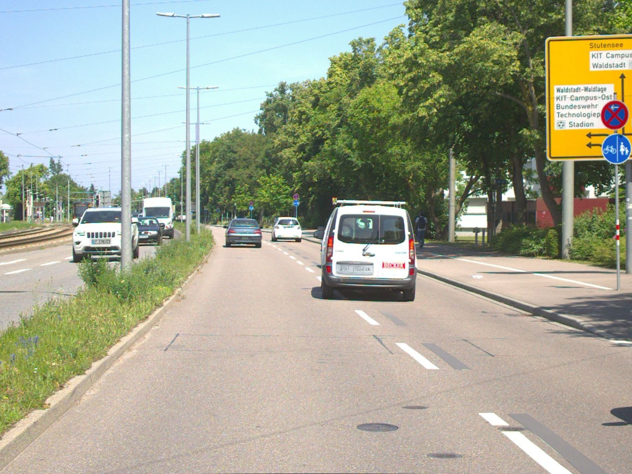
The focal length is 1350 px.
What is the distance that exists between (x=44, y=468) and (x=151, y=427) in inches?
66.6

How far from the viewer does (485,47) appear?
4384 cm

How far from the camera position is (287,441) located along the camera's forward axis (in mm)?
8967

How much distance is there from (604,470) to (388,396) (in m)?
3.30

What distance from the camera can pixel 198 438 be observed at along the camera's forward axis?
29.8 feet

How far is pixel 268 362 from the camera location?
13566 millimetres

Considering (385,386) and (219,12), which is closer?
(385,386)

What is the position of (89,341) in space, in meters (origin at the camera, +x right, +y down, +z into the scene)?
(-2.25, 1.03, 13.42)

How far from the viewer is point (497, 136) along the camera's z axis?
173 feet

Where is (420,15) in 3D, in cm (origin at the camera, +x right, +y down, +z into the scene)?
(399, -843, 5190)

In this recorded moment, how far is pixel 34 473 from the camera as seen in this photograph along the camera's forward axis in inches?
305

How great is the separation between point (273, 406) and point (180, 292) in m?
12.5

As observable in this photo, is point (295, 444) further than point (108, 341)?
No

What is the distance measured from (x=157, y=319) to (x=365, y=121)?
58868 mm

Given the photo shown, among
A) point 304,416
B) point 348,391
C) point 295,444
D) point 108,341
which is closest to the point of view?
point 295,444

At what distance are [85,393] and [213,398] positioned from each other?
3.37 feet

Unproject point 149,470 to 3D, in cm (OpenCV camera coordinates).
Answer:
(-97, 135, 788)

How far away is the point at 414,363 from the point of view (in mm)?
13735

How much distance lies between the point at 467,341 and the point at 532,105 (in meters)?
34.9

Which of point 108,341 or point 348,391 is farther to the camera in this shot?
point 108,341

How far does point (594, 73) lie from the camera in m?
32.6

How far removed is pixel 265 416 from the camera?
10089mm

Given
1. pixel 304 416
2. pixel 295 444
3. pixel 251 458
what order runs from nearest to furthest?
pixel 251 458 < pixel 295 444 < pixel 304 416
